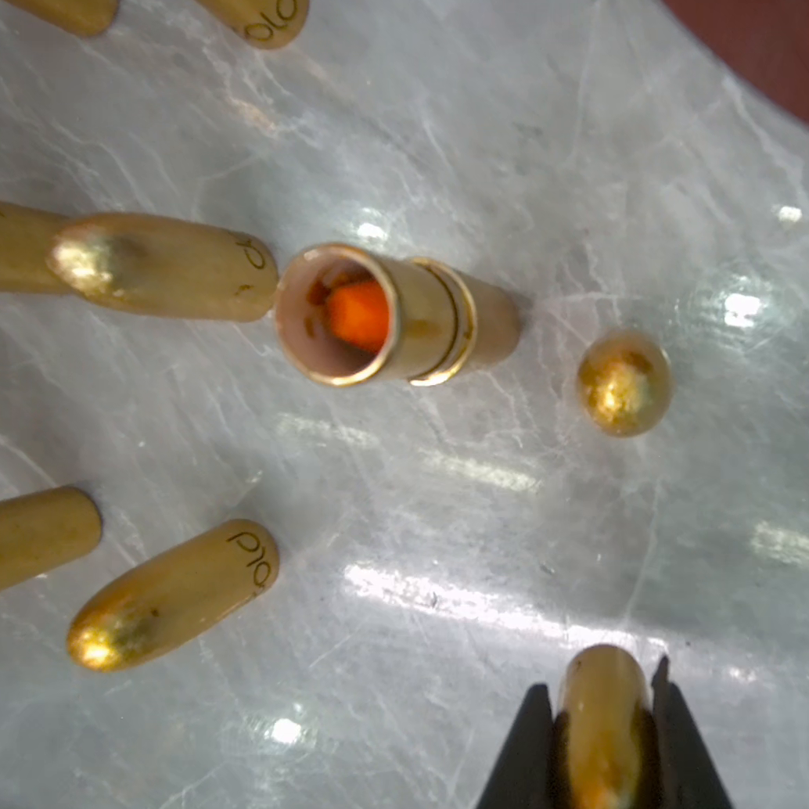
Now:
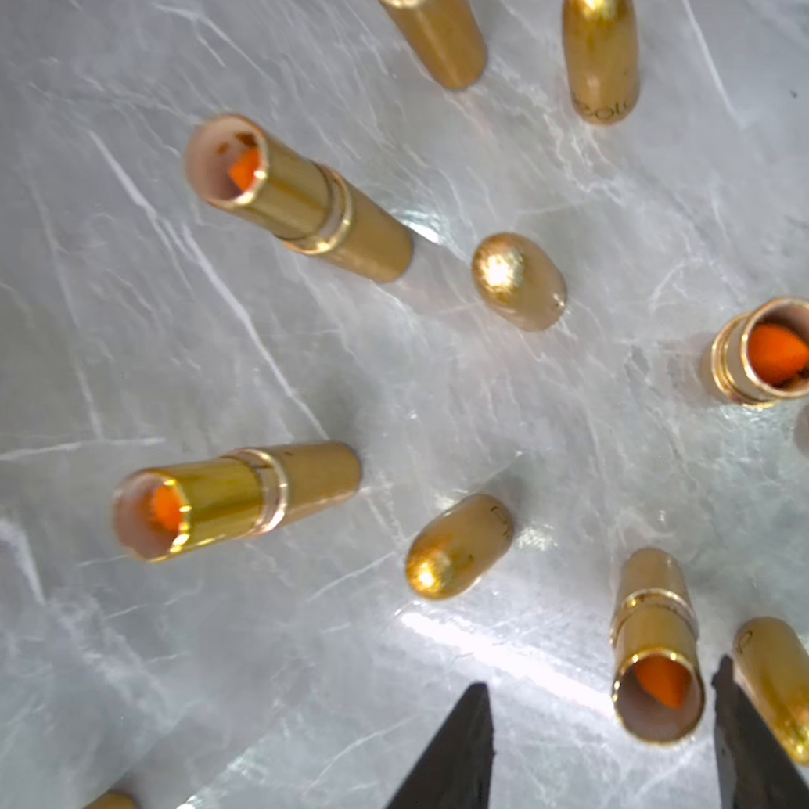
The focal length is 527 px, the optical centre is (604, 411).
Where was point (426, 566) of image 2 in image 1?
[92, 636]
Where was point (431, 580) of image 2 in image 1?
[104, 650]
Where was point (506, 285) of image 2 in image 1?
[100, 280]
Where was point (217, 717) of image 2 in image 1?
[22, 796]
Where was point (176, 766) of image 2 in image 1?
out of view
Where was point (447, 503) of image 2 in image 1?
[201, 535]
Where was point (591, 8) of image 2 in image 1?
out of view
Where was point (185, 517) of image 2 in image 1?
out of view
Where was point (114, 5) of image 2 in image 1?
out of view
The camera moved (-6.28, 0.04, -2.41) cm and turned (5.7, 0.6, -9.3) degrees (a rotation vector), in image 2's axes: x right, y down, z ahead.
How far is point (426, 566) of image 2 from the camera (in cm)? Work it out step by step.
In image 1: (92, 636)
Lens distortion: small, but non-square pixels can throw off triangulation
Depth ~ 11.6 cm
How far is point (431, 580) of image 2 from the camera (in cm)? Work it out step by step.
In image 1: (104, 650)
Lens distortion: small, but non-square pixels can throw off triangulation
Depth ~ 11.6 cm
